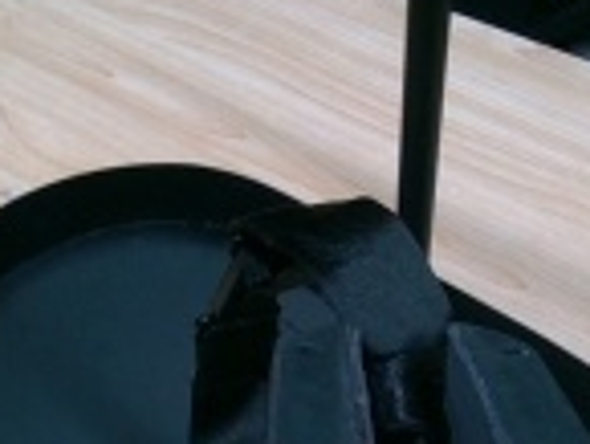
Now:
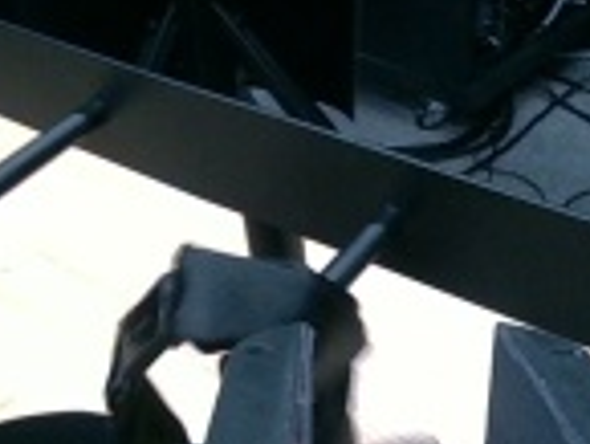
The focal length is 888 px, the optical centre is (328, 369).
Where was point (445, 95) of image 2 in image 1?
hidden
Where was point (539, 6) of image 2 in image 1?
out of view
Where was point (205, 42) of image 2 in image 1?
out of view
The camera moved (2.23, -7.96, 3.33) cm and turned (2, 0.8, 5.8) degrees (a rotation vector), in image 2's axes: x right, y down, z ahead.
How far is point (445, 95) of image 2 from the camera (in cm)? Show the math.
Same point in image 1: hidden, so can't triangulate
Depth ≈ 152.3 cm
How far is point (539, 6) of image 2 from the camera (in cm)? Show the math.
Same point in image 1: out of view, so can't triangulate
Depth ≈ 171.3 cm
